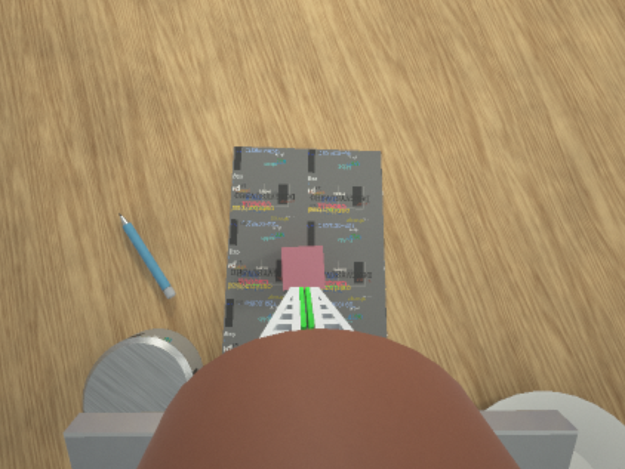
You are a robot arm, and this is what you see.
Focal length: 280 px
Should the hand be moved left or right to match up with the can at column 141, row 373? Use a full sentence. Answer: To reach the can at column 141, row 373, the hand has to go left.
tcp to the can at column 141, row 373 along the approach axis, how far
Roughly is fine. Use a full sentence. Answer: Along the tool axis, the can at column 141, row 373 sits beyond the tool tip by 5 centimeters.
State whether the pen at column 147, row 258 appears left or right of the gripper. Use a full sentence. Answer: To grasp the pen at column 147, row 258, the jaws have to slide left.
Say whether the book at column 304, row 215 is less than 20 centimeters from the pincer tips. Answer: yes
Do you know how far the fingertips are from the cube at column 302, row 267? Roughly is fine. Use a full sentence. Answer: From the fingertips, the distance to the cube at column 302, row 267 comes to 9 centimeters.
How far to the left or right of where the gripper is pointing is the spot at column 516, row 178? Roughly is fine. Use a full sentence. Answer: The TCP must translate sideways to align with the spot at column 516, row 178, by 22 centimeters right.
